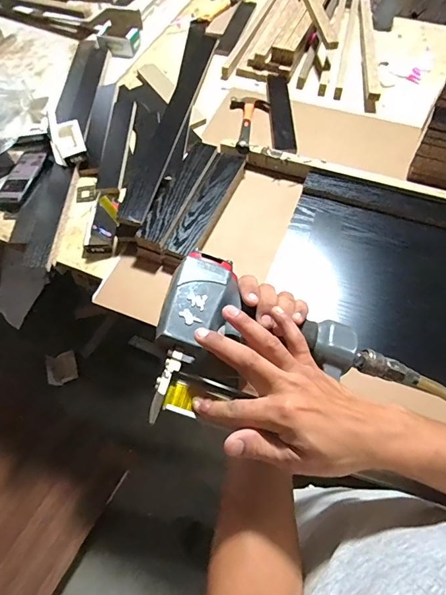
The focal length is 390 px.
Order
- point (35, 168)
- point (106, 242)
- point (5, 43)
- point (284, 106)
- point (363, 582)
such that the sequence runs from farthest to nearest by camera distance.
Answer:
point (5, 43) > point (284, 106) > point (35, 168) > point (106, 242) > point (363, 582)

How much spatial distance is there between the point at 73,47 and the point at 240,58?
0.52m

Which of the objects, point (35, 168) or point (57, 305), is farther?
point (57, 305)

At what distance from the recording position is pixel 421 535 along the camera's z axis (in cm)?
28.7

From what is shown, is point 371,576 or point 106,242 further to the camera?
point 106,242

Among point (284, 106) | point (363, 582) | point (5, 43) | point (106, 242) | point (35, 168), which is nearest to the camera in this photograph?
point (363, 582)

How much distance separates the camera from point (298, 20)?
111.8cm

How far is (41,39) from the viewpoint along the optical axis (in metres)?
1.26

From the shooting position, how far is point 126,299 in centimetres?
75.8

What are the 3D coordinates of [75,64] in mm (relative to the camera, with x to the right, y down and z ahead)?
(-439, -692, 1155)

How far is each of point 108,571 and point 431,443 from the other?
127.6 cm

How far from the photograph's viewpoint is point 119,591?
1181 millimetres

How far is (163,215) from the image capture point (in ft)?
2.55

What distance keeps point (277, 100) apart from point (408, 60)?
38.6 centimetres

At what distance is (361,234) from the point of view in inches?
31.77

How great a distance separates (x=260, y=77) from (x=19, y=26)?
2.724ft

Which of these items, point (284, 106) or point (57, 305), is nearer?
point (284, 106)

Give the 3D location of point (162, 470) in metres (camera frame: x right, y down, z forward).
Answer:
(-0.214, 0.616, 1.358)

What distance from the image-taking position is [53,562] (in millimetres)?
1153

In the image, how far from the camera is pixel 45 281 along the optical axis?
1.46m

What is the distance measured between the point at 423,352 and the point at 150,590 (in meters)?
1.10

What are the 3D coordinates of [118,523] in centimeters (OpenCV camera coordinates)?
(-34.8, 75.4, 126.5)

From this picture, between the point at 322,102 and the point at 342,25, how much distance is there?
0.45 m
